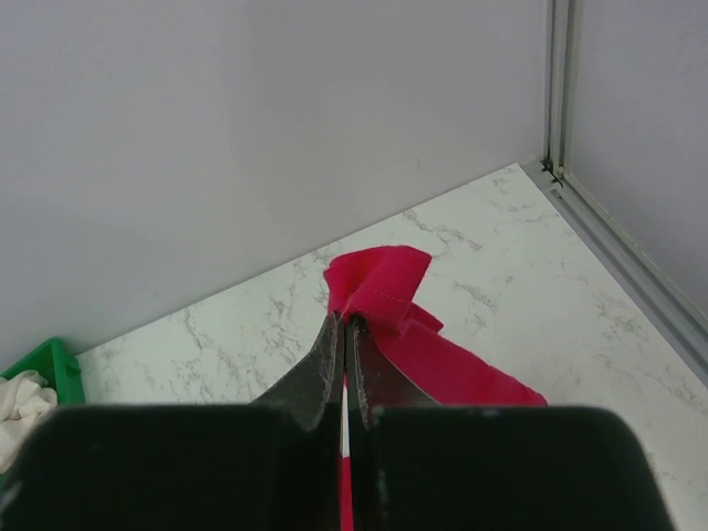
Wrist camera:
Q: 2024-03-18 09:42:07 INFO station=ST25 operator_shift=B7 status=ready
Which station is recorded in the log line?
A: Station ST25
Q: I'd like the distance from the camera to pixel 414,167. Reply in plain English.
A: Along the camera's viewing axis, pixel 414,167 is 662 millimetres out.
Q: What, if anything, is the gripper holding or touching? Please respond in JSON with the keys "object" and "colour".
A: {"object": "piece of fabric", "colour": "pinkish red"}
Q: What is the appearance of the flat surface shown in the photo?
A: The surface is white with grey, marble-like veining.
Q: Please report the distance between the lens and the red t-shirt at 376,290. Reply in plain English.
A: The red t-shirt at 376,290 sits 141 millimetres from the camera.
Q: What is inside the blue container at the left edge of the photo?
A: The container is green rather than blue, and it holds whitish fabric.
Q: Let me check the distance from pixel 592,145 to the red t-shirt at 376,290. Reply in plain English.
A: The direct distance between pixel 592,145 and the red t-shirt at 376,290 works out to 598 millimetres.
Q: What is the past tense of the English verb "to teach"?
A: The past tense of "to teach" is "taught".
